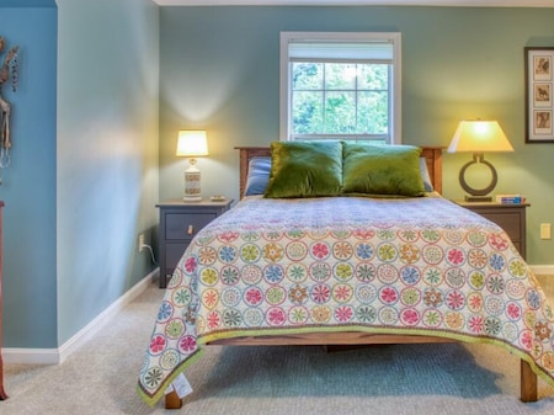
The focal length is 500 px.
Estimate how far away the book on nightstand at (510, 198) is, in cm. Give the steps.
Opposite edges: (495, 199), (525, 199)
Real size ≈ 22.9 cm
Apparent size = 525 − 495 = 30 px
Distance = focal length × real size / apparent size = 500 × 22.9 / 30 = 381.7 cm
